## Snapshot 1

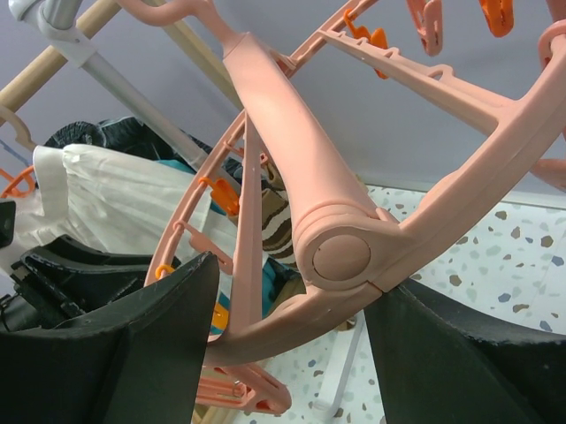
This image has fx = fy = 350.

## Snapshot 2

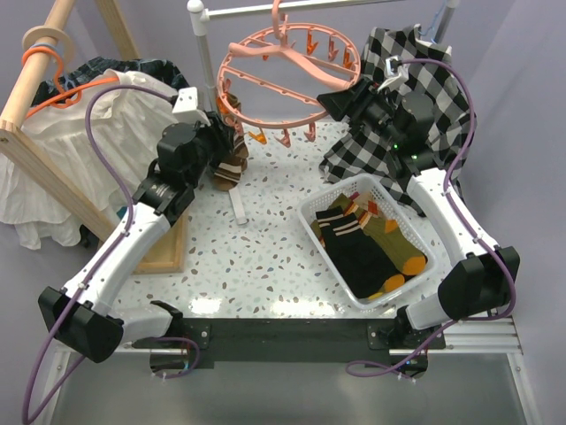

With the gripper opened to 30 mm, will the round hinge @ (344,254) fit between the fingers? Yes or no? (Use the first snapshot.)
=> Yes.
